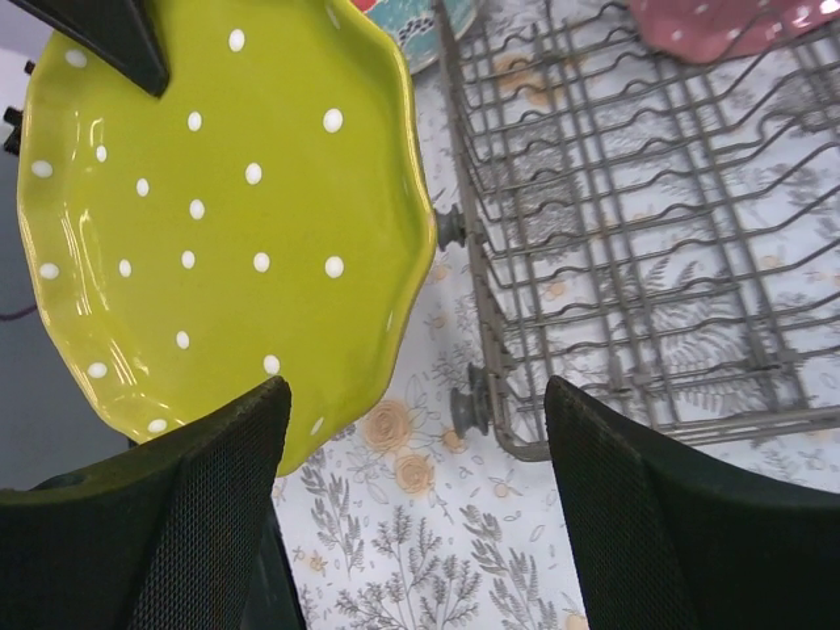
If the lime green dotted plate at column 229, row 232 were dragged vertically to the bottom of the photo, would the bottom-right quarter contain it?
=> no
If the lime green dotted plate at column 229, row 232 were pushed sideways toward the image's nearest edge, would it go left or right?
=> left
